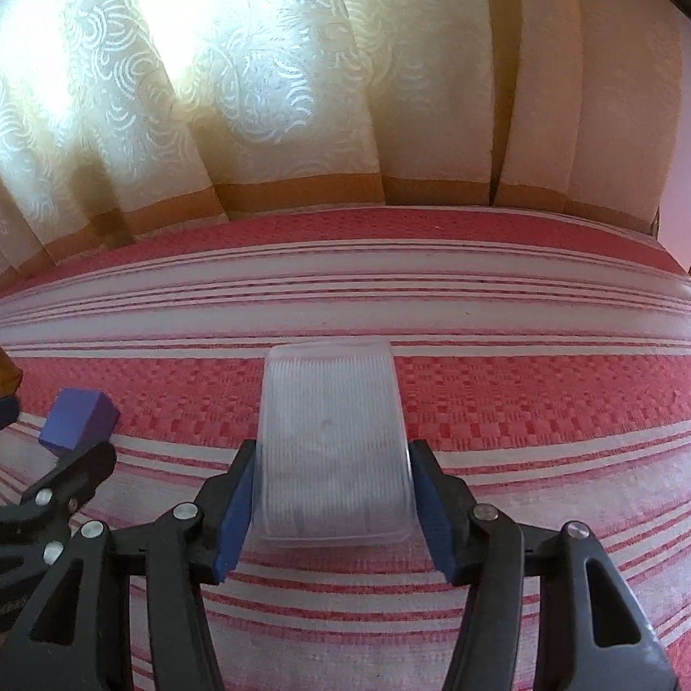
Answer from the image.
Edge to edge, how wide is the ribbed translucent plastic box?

51 mm.

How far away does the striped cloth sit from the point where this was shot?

141 mm.

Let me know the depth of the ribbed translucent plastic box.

102 mm.

